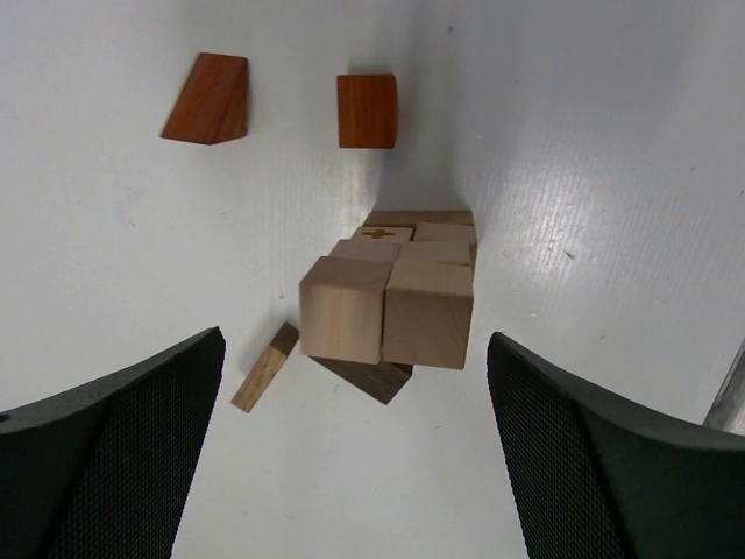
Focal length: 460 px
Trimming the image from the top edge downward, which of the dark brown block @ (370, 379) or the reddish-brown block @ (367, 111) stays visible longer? the dark brown block
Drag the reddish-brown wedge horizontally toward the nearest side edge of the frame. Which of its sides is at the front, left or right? left
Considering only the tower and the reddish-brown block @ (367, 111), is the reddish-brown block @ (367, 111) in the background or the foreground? the background
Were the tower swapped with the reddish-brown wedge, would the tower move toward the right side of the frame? no
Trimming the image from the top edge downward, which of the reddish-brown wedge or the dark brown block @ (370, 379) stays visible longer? the dark brown block
